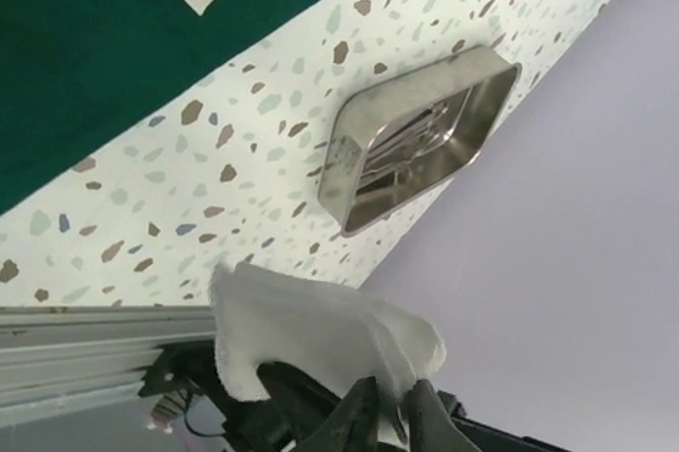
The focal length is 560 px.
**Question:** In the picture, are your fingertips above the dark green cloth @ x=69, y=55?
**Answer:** no

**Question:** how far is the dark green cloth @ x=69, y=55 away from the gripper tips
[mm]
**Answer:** 247 mm

